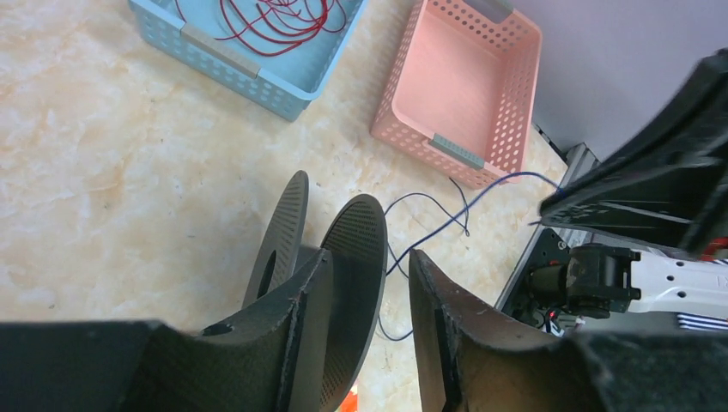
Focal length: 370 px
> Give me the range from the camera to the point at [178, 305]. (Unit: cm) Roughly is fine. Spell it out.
thirty-seven centimetres
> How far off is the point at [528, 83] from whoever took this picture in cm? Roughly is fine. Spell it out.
fifty-seven centimetres
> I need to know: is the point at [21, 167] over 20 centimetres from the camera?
yes
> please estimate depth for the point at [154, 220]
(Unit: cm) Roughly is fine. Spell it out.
thirty-eight centimetres
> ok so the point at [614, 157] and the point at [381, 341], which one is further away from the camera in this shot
the point at [381, 341]
